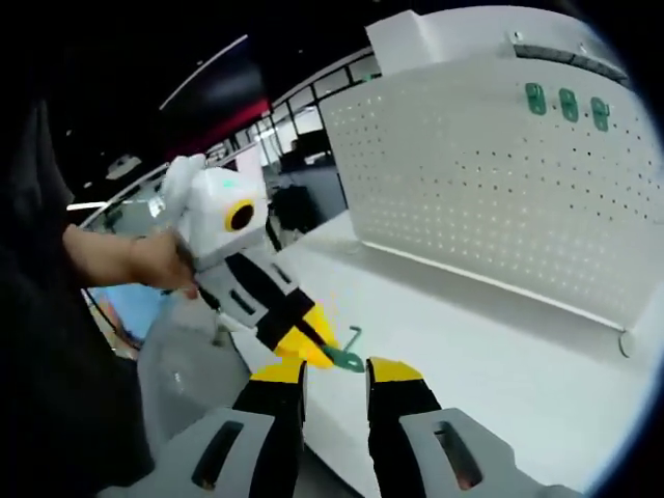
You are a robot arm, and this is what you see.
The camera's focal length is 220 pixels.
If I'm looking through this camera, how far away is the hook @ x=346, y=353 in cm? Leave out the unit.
15.8

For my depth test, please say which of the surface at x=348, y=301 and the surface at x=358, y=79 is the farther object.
surface at x=358, y=79

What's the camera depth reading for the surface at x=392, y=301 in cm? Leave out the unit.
37.6

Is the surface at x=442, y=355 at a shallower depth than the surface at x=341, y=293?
Yep.

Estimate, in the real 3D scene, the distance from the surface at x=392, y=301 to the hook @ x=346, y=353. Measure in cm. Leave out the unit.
23.7

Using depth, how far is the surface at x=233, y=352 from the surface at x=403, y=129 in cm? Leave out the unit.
49.9

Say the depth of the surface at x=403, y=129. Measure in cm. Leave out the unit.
31.2

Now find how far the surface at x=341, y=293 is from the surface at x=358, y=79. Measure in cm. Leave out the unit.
404.4

